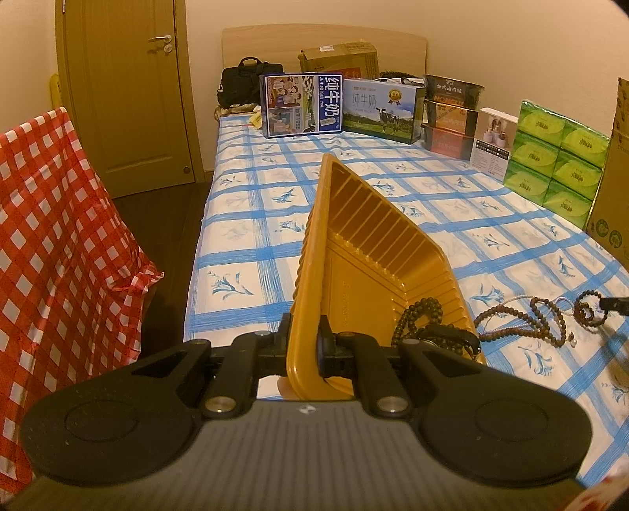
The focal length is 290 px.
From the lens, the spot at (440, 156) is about 84.0cm away.
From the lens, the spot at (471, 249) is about 43.5cm away.
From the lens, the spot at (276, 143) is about 91.5cm away.
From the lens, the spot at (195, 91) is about 155.1cm away.
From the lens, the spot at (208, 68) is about 148.5cm away.
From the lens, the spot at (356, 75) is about 145.9cm away.
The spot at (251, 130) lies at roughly 105.7cm from the camera.
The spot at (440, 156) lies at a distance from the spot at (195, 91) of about 149.2cm.
